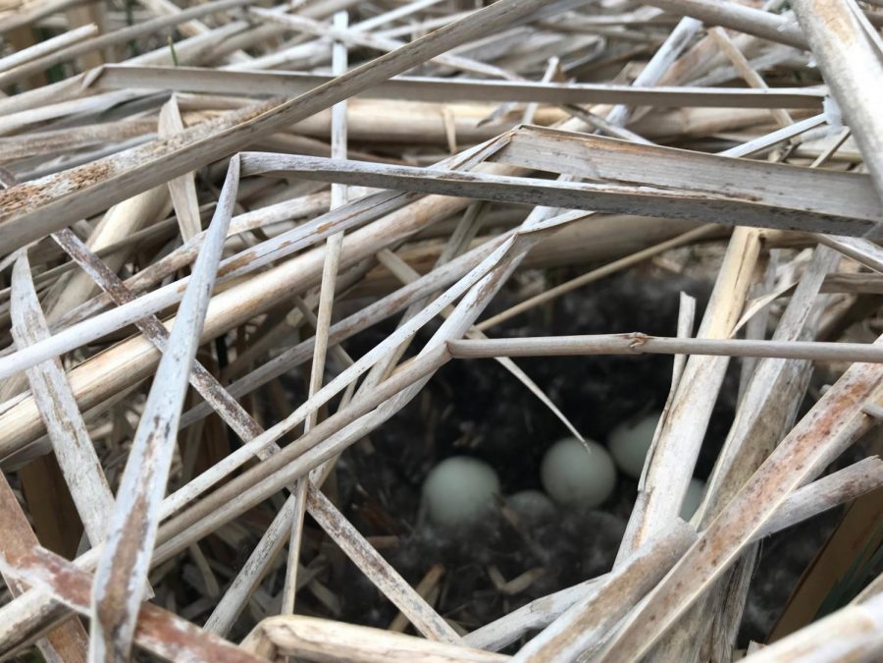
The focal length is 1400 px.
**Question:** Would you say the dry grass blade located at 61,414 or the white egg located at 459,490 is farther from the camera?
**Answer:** white egg

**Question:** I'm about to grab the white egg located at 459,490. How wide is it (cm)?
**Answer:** 4

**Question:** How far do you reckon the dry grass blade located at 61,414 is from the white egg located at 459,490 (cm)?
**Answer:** 31

